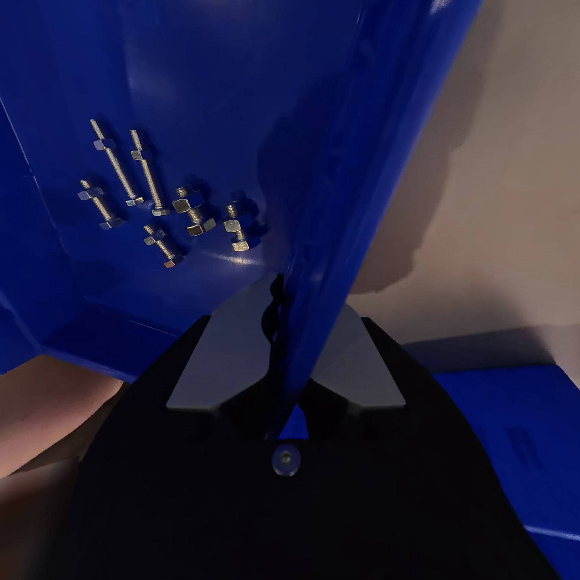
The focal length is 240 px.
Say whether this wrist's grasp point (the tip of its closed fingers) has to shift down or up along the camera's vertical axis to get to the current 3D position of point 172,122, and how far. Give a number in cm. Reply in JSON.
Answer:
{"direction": "up", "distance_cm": 8.0}

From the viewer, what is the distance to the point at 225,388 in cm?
6.9

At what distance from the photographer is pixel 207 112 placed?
4.73 inches

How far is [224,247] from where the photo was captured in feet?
0.529

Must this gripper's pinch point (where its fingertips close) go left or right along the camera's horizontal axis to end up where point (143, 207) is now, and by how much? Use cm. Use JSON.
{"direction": "left", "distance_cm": 9.5}

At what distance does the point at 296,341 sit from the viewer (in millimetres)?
75

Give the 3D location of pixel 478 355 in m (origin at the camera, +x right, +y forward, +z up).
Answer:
(0.150, 0.194, -0.052)

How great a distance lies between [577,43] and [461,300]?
0.419 feet

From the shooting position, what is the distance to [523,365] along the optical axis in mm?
188

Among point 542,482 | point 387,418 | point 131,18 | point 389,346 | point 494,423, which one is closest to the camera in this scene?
point 387,418

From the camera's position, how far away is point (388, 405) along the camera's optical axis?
0.065 meters

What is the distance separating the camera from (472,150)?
122 millimetres

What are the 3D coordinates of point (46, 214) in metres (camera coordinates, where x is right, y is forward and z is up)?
(-0.174, 0.174, 0.054)

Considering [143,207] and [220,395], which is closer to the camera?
[220,395]

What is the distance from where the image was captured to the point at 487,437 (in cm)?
15.9

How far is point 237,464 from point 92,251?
20.9 centimetres

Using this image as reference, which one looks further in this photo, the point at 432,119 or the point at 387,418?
the point at 432,119

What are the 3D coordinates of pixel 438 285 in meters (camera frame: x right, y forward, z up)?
(0.103, 0.168, 0.003)

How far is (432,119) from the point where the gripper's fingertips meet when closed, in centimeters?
10.8

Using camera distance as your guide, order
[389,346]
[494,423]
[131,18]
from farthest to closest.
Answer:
[494,423]
[131,18]
[389,346]

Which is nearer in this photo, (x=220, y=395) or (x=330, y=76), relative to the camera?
(x=220, y=395)

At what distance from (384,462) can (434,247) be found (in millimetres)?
142

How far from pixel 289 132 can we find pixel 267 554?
0.141 meters

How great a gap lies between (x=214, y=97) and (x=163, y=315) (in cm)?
16.7

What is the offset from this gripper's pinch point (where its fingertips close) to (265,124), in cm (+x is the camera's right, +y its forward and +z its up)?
(-1.1, -2.8, 7.3)

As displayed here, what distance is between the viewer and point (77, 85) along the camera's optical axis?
0.127 metres

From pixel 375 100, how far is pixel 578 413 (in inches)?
8.54
